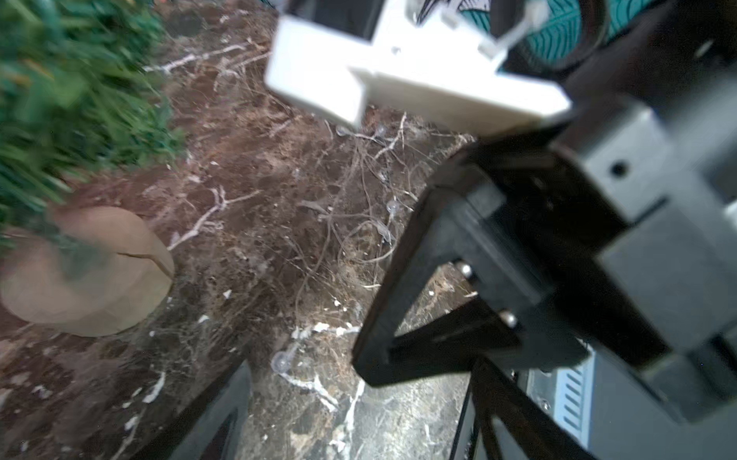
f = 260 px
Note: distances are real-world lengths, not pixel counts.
<question>How long would a straight line from the spot at pixel (132, 189) to the spot at pixel (452, 381) be?</question>
<answer>15.7 inches.</answer>
<question>Between the spot at pixel (260, 375) and the spot at pixel (297, 273), how much farther out is the latter?</question>
<answer>2.0 inches.</answer>
<question>Which would the camera see as farther away: the spot at pixel (141, 326) or the spot at pixel (452, 381)?</question>
<answer>The spot at pixel (452, 381).</answer>
